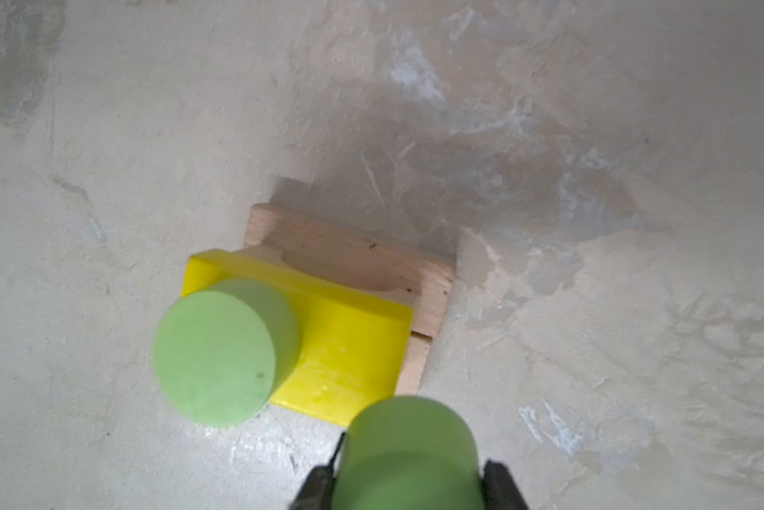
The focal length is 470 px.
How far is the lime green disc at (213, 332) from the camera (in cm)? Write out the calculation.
True size ≈ 2.9 cm
Edges: (183, 296), (270, 398)
Size in the image = √((270 - 183)² + (398 - 296)²) = 134 px
Depth = focal length · true size / size in the image = 470 · 2.9 / 134 = 10.2 cm
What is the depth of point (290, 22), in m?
0.17
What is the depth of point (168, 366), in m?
0.11
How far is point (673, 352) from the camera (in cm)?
16.6
